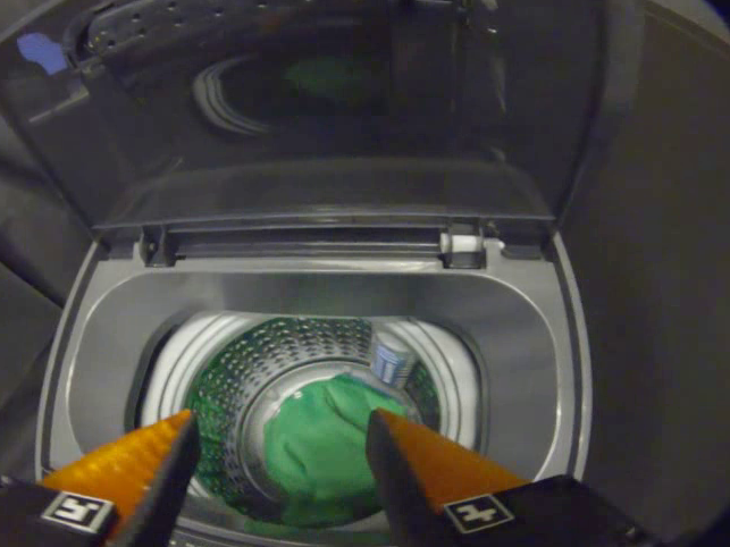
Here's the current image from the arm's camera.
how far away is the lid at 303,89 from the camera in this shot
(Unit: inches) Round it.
Estimated at 6 inches.
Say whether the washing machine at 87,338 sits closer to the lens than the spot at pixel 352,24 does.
No.
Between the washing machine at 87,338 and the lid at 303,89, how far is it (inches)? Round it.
It's about 9 inches.
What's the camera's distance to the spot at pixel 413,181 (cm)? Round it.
It's roughly 22 centimetres from the lens.
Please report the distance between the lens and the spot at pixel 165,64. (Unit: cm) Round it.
The spot at pixel 165,64 sits about 14 centimetres away.
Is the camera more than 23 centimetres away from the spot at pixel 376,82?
No.
